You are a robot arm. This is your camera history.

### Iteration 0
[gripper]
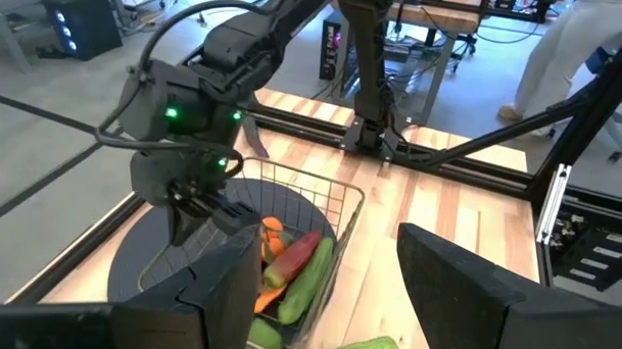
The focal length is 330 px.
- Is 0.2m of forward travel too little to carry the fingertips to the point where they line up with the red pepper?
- Yes
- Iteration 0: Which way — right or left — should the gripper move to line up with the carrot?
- Left
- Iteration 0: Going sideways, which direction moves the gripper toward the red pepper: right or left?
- Left

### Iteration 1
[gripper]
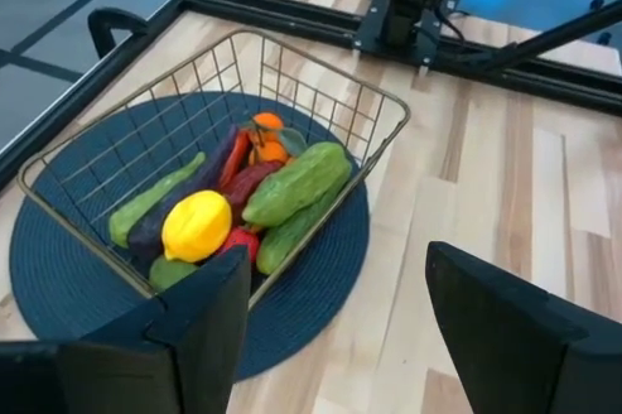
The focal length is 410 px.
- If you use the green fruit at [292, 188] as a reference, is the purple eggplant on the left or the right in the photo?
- Left
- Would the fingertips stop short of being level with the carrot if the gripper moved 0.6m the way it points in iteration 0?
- No
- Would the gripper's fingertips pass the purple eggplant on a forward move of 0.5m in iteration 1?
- Yes
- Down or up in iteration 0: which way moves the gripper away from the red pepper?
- Up
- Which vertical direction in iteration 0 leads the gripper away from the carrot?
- Up
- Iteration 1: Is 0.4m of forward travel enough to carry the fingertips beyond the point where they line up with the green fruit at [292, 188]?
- Yes
